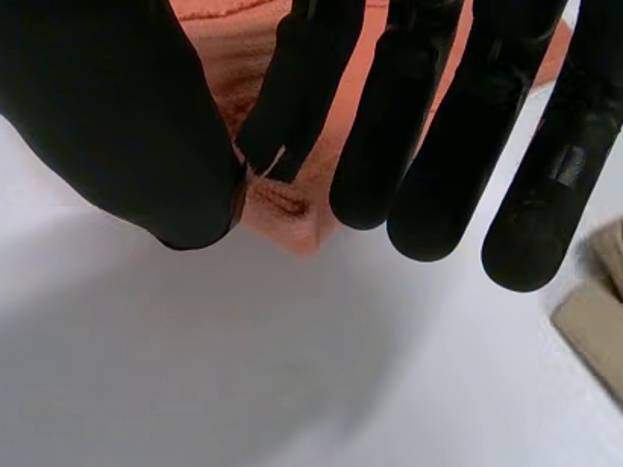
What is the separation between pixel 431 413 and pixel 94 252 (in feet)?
0.387

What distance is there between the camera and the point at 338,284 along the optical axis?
0.672ft

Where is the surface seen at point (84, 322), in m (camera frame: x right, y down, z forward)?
(-0.060, 0.024, 0.160)

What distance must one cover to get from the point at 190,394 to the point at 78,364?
30 mm

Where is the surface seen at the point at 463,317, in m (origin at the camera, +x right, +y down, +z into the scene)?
(0.058, 0.032, 0.226)

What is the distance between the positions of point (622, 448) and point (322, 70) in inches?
7.84

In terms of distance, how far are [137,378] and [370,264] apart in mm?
94

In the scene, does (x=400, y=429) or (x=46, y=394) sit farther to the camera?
(x=400, y=429)

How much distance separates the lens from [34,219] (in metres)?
0.168

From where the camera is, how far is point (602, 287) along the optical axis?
25.8cm

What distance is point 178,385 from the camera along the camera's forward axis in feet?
0.531

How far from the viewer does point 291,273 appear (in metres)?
0.198

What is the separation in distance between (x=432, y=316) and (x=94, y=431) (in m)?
0.123

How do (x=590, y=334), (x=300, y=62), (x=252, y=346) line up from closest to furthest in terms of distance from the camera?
(x=300, y=62), (x=252, y=346), (x=590, y=334)

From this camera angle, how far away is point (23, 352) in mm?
149

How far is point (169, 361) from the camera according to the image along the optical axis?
6.45 inches

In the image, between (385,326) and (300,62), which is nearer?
(300,62)

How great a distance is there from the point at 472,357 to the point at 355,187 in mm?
112

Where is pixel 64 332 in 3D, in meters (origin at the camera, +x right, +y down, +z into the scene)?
(-0.064, 0.026, 0.156)

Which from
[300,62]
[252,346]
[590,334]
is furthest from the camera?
[590,334]

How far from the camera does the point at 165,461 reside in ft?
0.493

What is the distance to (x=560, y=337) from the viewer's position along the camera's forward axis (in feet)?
0.812

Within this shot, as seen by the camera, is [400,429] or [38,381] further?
[400,429]
